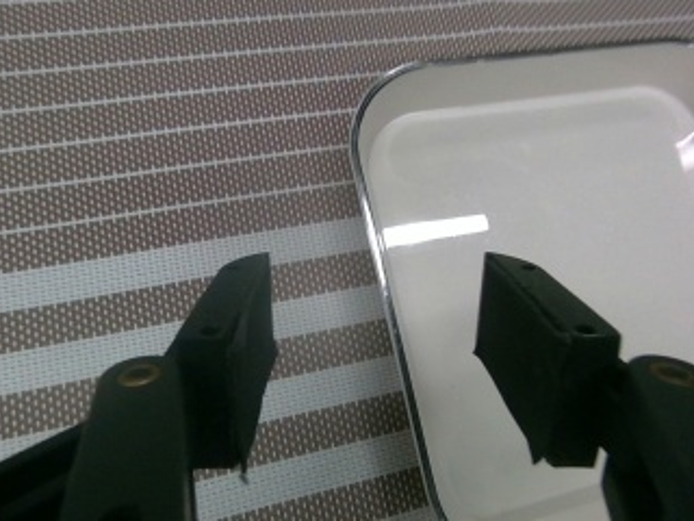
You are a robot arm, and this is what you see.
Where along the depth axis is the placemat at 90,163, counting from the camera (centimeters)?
about 14.1 cm

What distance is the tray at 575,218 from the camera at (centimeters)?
about 16.8 cm

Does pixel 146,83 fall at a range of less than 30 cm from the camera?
yes

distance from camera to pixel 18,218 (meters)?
about 0.134 m

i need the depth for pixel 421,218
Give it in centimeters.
about 15.7 cm

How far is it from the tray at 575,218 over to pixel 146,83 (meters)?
about 0.153 m

